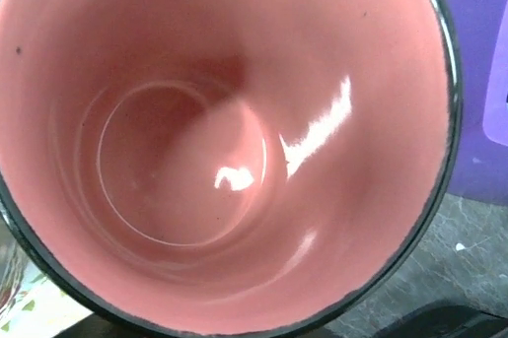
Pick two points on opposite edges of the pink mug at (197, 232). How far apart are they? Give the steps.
Real size ≈ 7.0 cm
Edge pixels: (14, 232), (422, 232)
Apparent size = 422 - 14 = 408 px
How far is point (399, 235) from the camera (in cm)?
7.7
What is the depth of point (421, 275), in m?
0.21
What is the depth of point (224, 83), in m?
0.13
